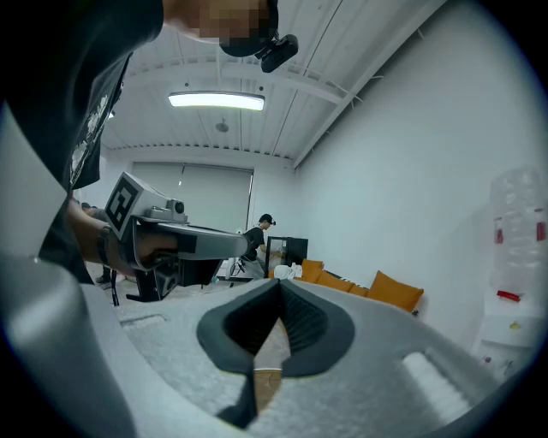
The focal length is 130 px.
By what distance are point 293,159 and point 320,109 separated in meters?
1.707

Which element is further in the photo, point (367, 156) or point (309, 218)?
point (309, 218)

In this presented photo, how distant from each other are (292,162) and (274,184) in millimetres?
831

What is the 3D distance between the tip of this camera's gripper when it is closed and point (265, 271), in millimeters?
2185

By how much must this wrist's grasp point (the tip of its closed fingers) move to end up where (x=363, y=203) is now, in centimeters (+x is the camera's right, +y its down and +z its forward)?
(94.5, -19.3, 112.1)

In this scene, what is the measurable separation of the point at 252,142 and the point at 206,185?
1.582 meters

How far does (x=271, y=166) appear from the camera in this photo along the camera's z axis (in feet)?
10.701

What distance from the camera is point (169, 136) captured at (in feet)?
7.323

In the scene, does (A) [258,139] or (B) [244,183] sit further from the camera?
(B) [244,183]

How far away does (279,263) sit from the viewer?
222.8 cm

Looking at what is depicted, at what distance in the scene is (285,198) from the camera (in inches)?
128.12

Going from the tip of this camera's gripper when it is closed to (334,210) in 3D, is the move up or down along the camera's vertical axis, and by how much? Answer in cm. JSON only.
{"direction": "up", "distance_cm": 12.8}

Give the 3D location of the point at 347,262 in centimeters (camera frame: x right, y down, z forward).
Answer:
(83.0, 54.1, 134.9)

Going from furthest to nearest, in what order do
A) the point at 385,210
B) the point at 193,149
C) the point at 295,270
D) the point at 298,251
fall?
the point at 193,149 → the point at 298,251 → the point at 295,270 → the point at 385,210

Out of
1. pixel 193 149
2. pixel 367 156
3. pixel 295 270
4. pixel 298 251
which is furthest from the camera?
pixel 193 149

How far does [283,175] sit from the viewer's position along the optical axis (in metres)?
3.313

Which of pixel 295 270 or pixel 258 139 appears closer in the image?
pixel 295 270

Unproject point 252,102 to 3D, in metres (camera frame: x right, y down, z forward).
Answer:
(-0.301, -1.421, 1.276)

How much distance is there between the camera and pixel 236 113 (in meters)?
1.844

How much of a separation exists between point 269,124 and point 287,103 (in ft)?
1.943

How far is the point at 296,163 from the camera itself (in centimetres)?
310.6

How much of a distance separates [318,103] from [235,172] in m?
2.506

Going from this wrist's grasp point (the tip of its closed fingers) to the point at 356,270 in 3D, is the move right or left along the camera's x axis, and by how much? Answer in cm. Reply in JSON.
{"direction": "right", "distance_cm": 86.4}

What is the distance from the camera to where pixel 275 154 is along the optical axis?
314.4 cm

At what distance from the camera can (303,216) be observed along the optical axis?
108.08 inches

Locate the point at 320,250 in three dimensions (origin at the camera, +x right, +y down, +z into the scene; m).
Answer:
(0.702, 0.541, 1.941)

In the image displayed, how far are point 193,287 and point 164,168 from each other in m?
3.178
